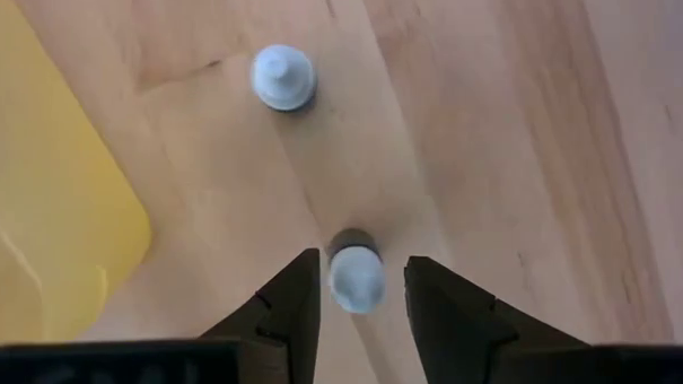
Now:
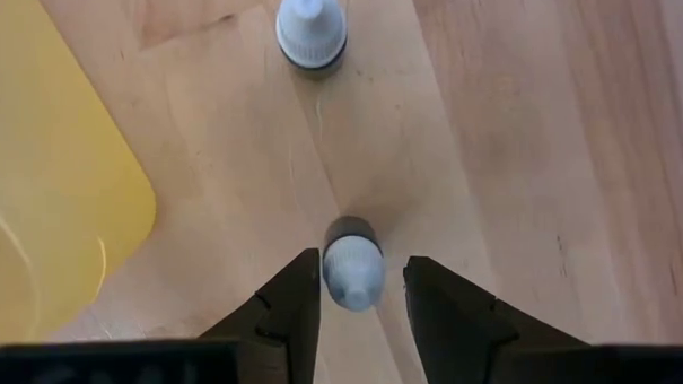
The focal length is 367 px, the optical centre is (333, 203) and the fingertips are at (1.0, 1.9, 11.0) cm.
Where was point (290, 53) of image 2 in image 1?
[266, 100]
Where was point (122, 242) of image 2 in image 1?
[120, 263]
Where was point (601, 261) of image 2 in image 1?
[560, 274]
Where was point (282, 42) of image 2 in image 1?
[258, 92]
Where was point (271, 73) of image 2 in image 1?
[253, 112]
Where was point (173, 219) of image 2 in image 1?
[167, 243]
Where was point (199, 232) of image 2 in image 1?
[191, 254]
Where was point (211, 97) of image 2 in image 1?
[200, 134]
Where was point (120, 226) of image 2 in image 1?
[118, 251]
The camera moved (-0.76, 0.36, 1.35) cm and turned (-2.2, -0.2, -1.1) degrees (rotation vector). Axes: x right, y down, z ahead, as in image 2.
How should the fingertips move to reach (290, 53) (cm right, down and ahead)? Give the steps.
Match in image 1: (266, 100)
Lens distortion: small
Without the rotation = (266, 100) rotated by (2.2, 0.2, 1.1) degrees = (269, 83)
Parallax in y = 83 − 53 = 30 px
Pixels from centre = 83 − 203 = -120 px
Depth = (focal length × move down − pixels from centre × move ahead) / parallax = (367 × 0.36 − (-120) × 1.35) / 30 = (132.12 − (-162)) / 30 = 294.12 / 30 = 9.8 cm
Right of the camera = (x − centre x) × depth / focal length = (290 − 333) × 9.8 / 367 = -1.1 cm
Down from the camera = (y − centre y) × depth / focal length = (53 − 203) × 9.8 / 367 = -4.0 cm
From the fingertips = (right, down, depth) − fingertips = (-1.1, -4.0, 9.8) − (1.0, 1.9, 11.0) = (-2.1, -5.9, -1.2) cm
Is that point where the fingertips would close? no
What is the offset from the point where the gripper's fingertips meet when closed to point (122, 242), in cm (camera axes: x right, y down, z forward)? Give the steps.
Match in image 1: (120, 263)
Lens distortion: small
Without the rotation = (120, 263) rotated by (2.2, 0.2, 1.1) degrees = (122, 244)
Parallax in y = 244 − 242 = 2 px, too small to triangulate
Depth by eye ≈ 10.0 cm
Right of the camera = (x − centre x) × depth / focal length = (122 − 333) × 10.0 / 367 = -5.7 cm
Down from the camera = (y − centre y) × depth / focal length = (242 − 203) × 10.0 / 367 = 1.1 cm
From the fingertips = (right, down, depth) − fingertips = (-5.7, 1.1, 10.0) − (1.0, 1.9, 11.0) = (-6.7, -0.8, -1.0) cm
Is that point where the fingertips would close? no
